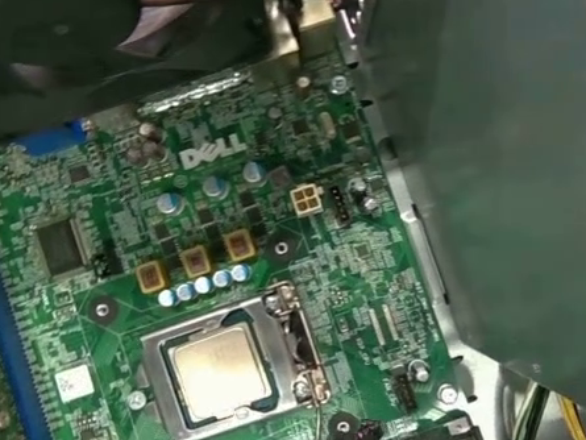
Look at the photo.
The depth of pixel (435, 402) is 20 cm.
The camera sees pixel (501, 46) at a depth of 10 cm.
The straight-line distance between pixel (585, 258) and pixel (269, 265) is 13 cm.
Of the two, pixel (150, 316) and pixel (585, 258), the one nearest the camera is pixel (585, 258).
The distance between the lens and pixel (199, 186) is 21 cm.
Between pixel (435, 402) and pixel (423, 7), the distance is 15 cm.
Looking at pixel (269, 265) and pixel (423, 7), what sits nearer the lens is pixel (423, 7).
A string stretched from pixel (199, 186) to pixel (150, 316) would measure 6 cm.
